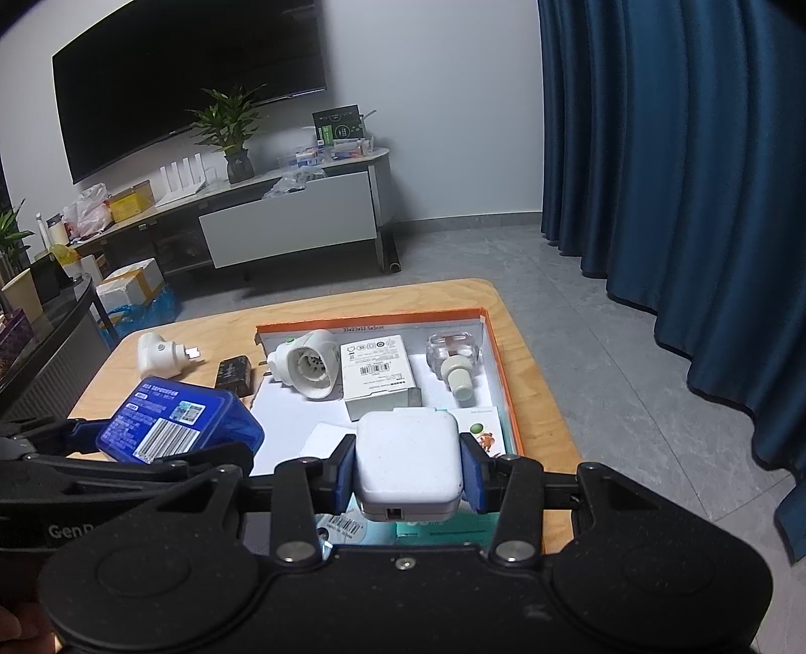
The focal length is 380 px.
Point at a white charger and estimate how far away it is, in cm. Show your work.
Position in the image: (407, 451)
Opposite edges: (355, 464), (460, 464)
Size in pixels = 460 − 355 = 105 px
Physical size ≈ 3.4 cm
Depth = focal length × physical size ÷ size in pixels = 380 × 3.4 ÷ 105 = 12.3 cm
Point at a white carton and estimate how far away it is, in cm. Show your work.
Position in the image: (376, 371)
Opposite edges: (342, 384), (410, 368)
Size in pixels = √((410 − 342)² + (384 − 368)²) = 70 px
Physical size ≈ 5.6 cm
Depth = focal length × physical size ÷ size in pixels = 380 × 5.6 ÷ 70 = 30.4 cm
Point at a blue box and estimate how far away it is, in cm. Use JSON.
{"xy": [166, 418], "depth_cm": 15.9}
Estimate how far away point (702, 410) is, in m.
0.683
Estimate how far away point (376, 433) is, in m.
0.128
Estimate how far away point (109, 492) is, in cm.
8.4
